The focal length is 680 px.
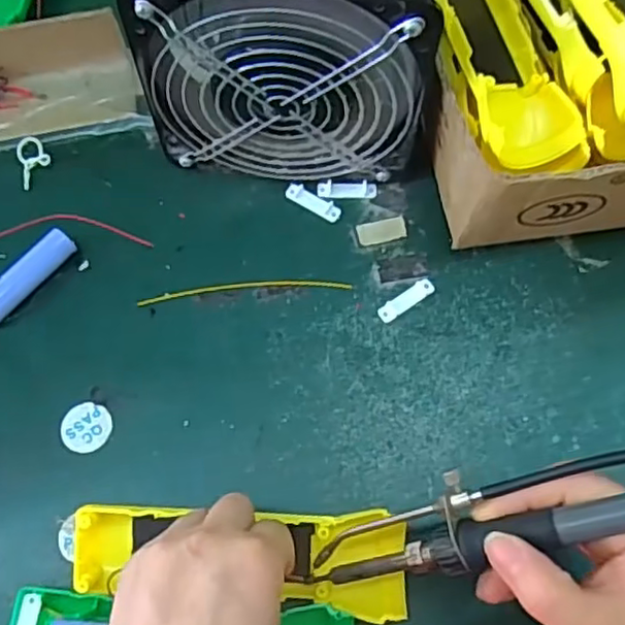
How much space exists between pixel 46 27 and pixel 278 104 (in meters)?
0.179

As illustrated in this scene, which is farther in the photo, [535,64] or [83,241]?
[83,241]

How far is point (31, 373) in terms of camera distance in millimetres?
389

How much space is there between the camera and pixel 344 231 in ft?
1.390

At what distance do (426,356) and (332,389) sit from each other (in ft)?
0.190

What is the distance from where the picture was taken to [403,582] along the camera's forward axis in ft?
1.126

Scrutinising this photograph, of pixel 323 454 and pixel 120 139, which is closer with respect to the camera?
pixel 323 454

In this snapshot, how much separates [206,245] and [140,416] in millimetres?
111

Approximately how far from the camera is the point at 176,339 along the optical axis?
1.303 feet

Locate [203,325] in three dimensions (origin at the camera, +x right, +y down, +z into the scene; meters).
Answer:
(-0.064, 0.008, 0.400)

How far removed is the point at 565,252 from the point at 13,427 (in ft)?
1.120

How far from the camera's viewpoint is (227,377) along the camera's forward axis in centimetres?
38.9

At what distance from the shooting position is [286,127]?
380mm

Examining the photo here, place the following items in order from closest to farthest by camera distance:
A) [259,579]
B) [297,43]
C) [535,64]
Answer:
[259,579], [297,43], [535,64]

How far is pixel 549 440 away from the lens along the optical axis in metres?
0.378

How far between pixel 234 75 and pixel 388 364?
179 millimetres

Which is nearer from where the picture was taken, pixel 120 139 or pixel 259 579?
pixel 259 579

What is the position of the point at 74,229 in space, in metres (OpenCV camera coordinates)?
(-0.149, -0.052, 0.421)

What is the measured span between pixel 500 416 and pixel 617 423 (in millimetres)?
64

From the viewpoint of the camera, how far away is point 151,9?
311 mm

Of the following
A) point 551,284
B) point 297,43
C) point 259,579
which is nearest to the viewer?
point 259,579

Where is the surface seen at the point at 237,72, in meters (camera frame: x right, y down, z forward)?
(-0.038, -0.122, 0.343)

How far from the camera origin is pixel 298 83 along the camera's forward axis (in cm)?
34.7
